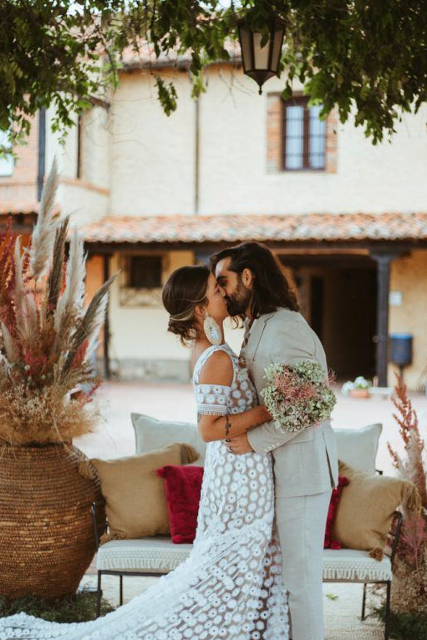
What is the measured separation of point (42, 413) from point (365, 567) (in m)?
1.75

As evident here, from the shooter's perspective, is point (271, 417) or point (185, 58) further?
point (185, 58)

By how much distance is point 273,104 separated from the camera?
63.0 feet

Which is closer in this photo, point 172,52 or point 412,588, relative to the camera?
point 412,588

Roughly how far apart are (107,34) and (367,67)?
166 centimetres

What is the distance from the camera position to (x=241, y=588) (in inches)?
138

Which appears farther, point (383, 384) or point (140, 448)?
point (383, 384)

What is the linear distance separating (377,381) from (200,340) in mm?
14135

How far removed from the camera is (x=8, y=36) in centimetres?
491

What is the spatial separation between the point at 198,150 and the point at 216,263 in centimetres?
1658

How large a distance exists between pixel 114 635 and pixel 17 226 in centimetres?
1575

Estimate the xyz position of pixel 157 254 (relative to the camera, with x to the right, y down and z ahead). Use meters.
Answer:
(-1.29, -1.51, 19.88)

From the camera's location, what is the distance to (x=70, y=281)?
4.34 meters

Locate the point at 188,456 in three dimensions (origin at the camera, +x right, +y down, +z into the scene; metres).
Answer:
(-0.14, 0.74, 4.63)

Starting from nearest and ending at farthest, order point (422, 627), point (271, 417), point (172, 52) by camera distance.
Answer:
point (271, 417), point (422, 627), point (172, 52)

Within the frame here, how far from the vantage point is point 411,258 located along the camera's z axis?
18.8m

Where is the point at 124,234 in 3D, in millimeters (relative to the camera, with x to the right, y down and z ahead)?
(-1917, -1833, 18477)

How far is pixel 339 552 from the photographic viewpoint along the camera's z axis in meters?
4.06

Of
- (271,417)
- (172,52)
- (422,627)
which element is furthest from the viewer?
(172,52)

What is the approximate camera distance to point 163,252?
64.5ft

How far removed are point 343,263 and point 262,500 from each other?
17055 mm

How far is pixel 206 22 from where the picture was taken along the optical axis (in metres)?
5.59

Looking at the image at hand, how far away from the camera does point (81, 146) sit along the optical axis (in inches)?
785
